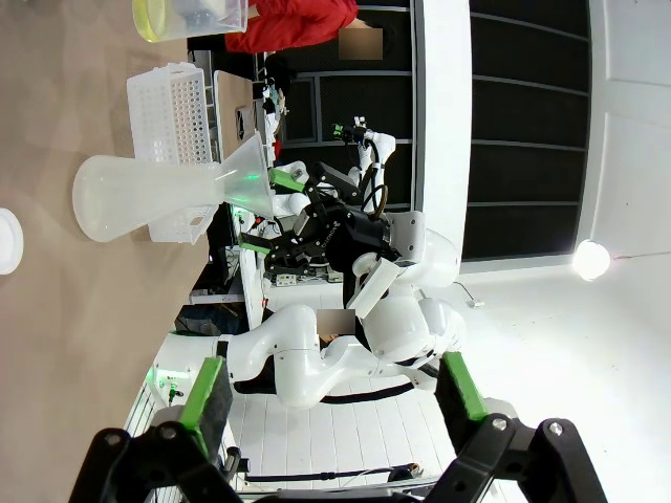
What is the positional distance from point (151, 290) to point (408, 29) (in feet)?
15.09

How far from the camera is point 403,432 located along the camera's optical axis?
282.6cm

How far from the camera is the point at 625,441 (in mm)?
2148

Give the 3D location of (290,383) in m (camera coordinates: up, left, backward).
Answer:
(-0.269, 0.092, -0.786)

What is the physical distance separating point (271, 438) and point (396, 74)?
13.784 feet

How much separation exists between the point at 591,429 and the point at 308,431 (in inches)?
94.18

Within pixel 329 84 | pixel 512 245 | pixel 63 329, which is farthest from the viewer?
pixel 512 245

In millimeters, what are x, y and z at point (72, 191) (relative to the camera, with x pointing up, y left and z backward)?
(74, 288, -346)

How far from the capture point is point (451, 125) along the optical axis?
13.962 feet

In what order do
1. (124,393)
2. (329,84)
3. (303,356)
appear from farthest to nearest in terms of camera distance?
(329,84) → (303,356) → (124,393)

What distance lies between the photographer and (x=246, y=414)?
3089 millimetres

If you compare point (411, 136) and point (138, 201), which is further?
point (411, 136)

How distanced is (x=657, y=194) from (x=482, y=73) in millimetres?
2545

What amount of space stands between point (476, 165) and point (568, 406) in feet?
10.18

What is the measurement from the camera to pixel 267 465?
8.533ft

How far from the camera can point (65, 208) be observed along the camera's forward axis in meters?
0.33

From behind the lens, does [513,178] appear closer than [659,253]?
No

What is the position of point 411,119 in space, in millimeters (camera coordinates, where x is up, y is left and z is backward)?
(1775, -999, -4589)

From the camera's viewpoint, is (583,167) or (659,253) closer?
(659,253)

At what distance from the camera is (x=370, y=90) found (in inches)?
173.11

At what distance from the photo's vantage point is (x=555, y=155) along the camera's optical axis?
4.45m

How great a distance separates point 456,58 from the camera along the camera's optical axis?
3859 mm

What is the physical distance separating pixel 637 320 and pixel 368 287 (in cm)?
475.1
